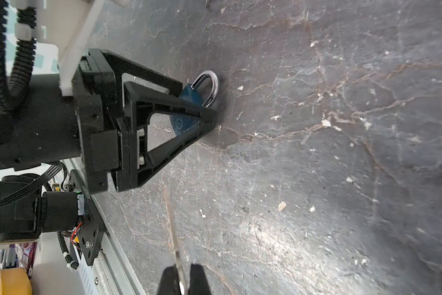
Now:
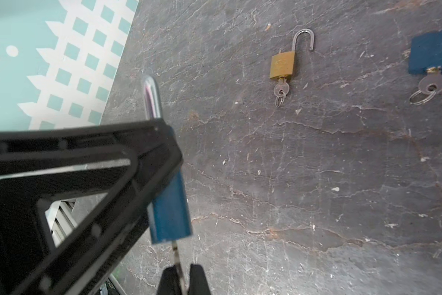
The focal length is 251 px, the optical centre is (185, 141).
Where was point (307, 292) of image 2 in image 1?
[208, 187]
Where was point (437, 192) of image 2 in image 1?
[316, 78]
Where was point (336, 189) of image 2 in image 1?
[241, 88]
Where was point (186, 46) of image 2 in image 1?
out of view
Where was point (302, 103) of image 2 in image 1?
[227, 0]
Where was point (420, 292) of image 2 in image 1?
[285, 177]
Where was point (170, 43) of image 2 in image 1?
out of view
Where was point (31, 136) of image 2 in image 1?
moved
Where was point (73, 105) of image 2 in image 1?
hidden
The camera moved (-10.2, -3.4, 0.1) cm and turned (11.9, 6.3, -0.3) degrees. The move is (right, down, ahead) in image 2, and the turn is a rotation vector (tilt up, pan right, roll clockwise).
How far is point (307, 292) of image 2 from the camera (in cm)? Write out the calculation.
Same point in image 1: (208, 187)
Lens distortion: small, but non-square pixels can throw off triangulation
Depth by eye ≈ 20.2 cm
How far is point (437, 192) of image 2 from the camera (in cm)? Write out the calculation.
Same point in image 1: (316, 78)
Lens distortion: small
Without the rotation = (316, 78) rotated by (-11.9, -6.3, 0.3) degrees = (280, 134)
Shift in x = 280 − 437 = -157 px
Pixels from centre = 280 − 185 = 95 px
Depth = (focal length × move right − pixels from centre × move ahead) / shift = (251 × (-10.2) − 95 × 0.1) / (-157) = (-2560.2 − 9.5) / (-157) = -2569.7 / (-157) = 16.4 cm
